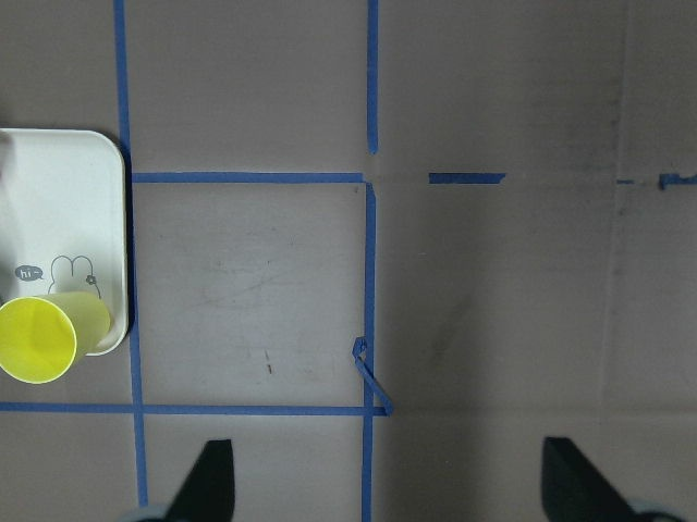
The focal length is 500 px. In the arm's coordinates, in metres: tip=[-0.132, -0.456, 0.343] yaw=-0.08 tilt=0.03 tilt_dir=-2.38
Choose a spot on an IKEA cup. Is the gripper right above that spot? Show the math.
IKEA cup: pixel (47, 331)
Going straight down, the gripper lands at: (370, 276)
Gap right in the image ≈ -0.310 m
Gap up in the image ≈ -0.045 m
Image right, in the arm's axes = (cos(yaw), sin(yaw)) = (cos(-0.08), sin(-0.08)) = (0.997, -0.080)
Image up, in the arm's axes = (-sin(yaw), cos(yaw)) = (0.080, 0.997)
Move = gap right × image right + gap up × image up = -0.310 × (0.997, -0.080) + (-0.045) × (0.080, 0.997) = (-0.313, -0.020) m
Target = tip + move = (-0.132, -0.456) + (-0.313, -0.020) = (-0.445, -0.476) m
Length of the move = √((-0.313)² + (-0.020)²) = 0.314 m
Lined up (within 0.02 m)? 0.314 ≥ 0.02, so no
